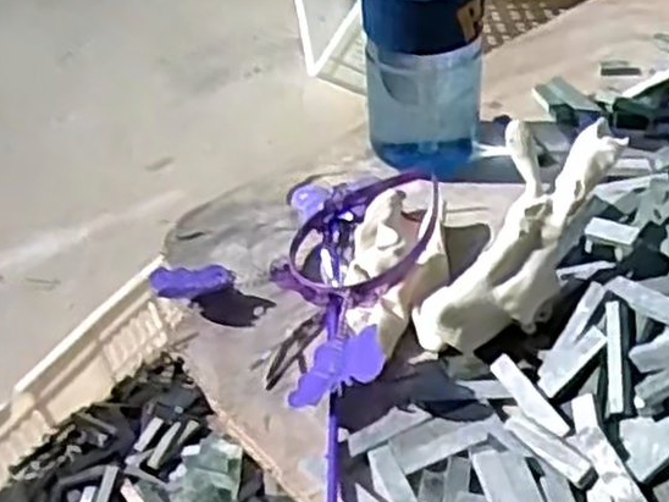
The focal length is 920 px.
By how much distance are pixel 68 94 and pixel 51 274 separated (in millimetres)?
276

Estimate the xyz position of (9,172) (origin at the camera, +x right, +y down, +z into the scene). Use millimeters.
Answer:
(-428, -103, 1221)

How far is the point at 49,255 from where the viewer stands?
44.68 inches

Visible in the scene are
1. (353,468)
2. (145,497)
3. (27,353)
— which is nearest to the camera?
(353,468)

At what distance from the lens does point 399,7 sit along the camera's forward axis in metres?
0.587

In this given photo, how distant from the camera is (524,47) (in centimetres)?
75.5

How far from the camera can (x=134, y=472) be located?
91.5cm

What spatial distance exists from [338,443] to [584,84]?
397 millimetres

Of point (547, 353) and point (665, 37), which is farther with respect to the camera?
point (665, 37)

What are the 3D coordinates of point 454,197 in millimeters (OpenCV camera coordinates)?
(89, -40, 674)

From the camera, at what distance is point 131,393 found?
3.205 ft

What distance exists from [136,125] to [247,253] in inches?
30.30

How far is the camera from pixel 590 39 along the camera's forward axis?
77.0 cm

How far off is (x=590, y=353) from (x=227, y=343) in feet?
0.701

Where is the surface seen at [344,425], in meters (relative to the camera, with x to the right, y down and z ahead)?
(0.006, 0.097, 0.505)

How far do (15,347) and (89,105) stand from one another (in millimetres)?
379

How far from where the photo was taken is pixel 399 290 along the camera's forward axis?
559 millimetres

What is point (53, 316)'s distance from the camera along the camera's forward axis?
1105mm

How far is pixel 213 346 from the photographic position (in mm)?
553

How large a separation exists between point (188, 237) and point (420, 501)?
0.803 ft

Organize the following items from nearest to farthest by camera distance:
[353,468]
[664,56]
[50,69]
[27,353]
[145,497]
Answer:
[353,468], [664,56], [145,497], [27,353], [50,69]

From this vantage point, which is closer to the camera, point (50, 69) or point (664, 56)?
point (664, 56)
